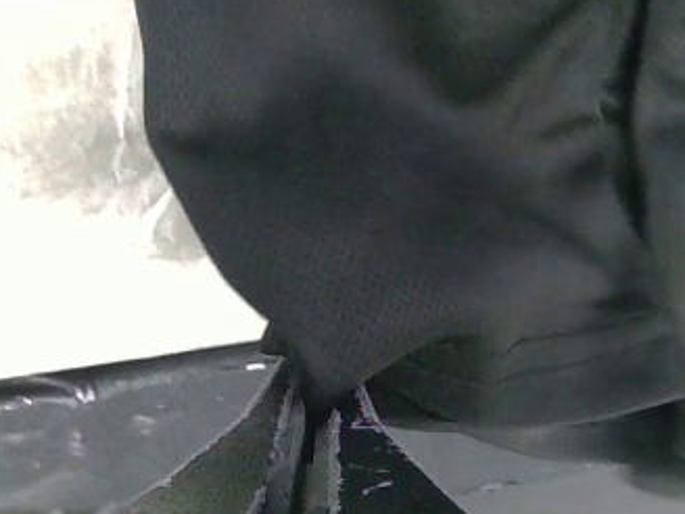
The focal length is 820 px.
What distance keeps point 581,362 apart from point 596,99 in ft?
0.24

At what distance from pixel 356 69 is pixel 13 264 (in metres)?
0.08

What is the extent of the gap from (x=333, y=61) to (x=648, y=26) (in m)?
0.07

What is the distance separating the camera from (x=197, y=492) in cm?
8.4

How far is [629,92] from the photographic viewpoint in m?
0.19

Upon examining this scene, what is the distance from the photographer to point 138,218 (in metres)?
0.17

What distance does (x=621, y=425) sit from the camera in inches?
9.99

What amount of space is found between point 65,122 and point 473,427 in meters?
0.14

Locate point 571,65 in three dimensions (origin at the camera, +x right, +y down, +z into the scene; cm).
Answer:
(5.1, -4.3, 18.4)

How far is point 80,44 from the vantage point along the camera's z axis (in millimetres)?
150

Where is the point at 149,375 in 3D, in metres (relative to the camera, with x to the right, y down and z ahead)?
(-0.047, 0.028, 0.197)

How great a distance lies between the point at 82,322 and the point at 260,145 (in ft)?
0.19

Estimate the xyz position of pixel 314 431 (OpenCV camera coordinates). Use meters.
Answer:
(-0.004, 0.022, 0.104)

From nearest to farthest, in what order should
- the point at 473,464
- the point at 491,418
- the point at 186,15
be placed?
the point at 186,15 → the point at 491,418 → the point at 473,464

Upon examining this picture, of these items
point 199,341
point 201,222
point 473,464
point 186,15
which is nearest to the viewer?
point 186,15

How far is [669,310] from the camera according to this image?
22.6cm

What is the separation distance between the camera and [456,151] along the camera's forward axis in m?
0.19

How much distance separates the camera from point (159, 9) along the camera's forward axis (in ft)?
0.49

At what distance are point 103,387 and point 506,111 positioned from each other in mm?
114

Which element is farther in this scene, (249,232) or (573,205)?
(573,205)

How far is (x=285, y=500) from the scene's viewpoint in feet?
0.27

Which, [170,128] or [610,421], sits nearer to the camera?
[170,128]

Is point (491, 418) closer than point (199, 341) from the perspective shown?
No
